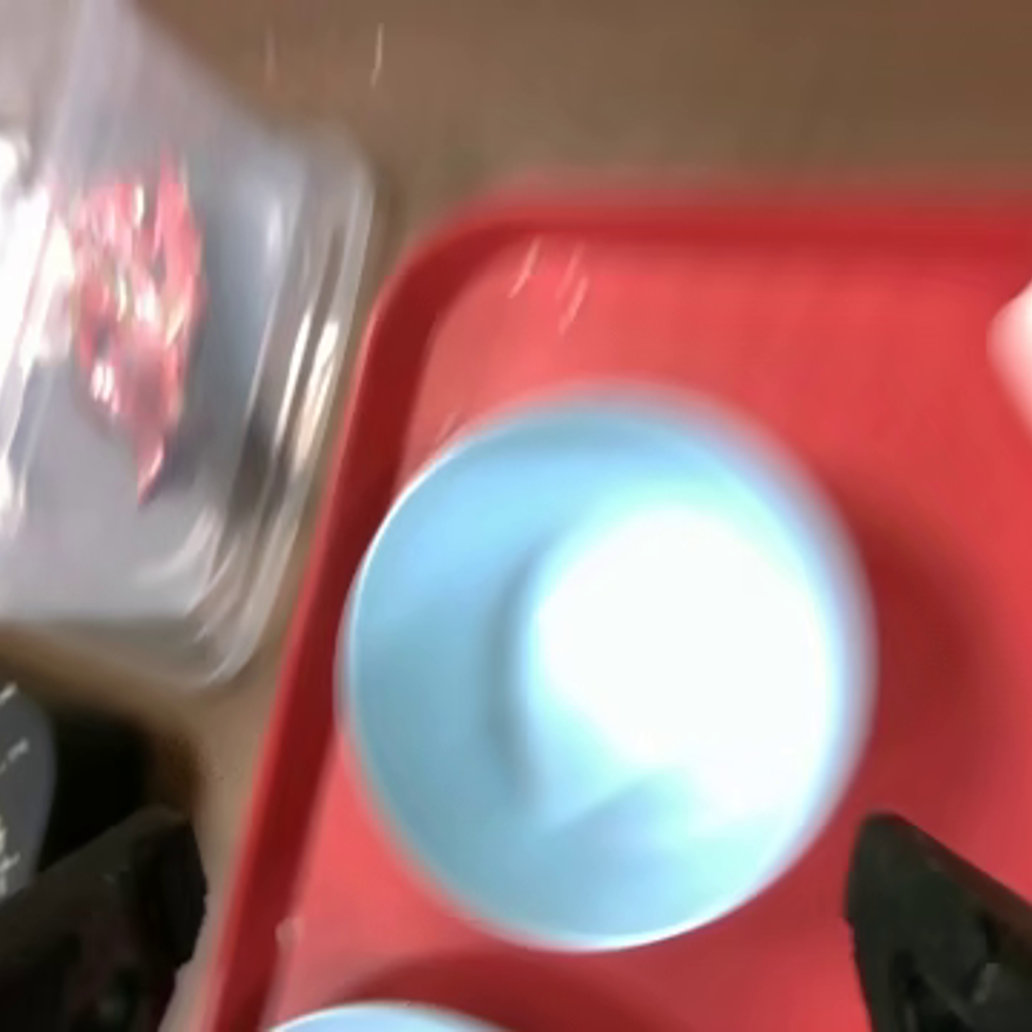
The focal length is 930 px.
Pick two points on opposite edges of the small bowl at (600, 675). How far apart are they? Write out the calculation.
Real span ≈ 12.0 cm
Edge pixels: (342, 707), (862, 642)
Span in the image = √((862 − 342)² + (707 − 642)²) = 524 px
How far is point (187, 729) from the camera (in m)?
0.310
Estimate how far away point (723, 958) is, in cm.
22.3
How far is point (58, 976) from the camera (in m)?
0.068
